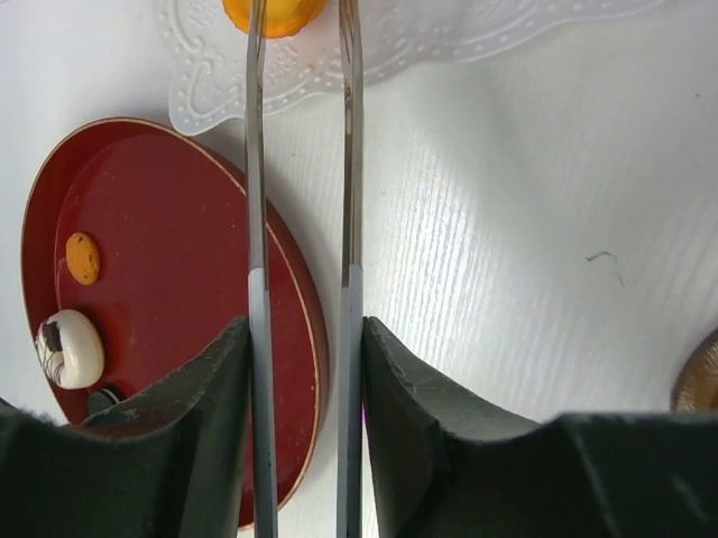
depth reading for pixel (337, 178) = 262 mm
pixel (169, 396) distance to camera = 83 mm
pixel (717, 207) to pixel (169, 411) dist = 207 mm
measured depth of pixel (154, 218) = 330 mm
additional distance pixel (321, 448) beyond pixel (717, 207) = 116 mm
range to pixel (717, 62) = 184 mm
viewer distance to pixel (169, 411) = 74 mm
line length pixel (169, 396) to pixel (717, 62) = 212 mm
